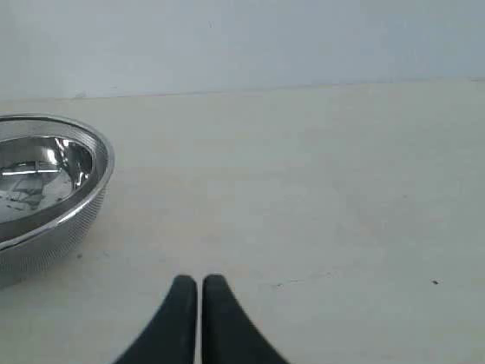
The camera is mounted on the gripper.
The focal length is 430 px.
The steel bowls located at x=9, y=199 lies to the gripper's left.
In the pointing direction, the distance still to close between the jaws and the steel bowls located at x=9, y=199 is 0.270 m.
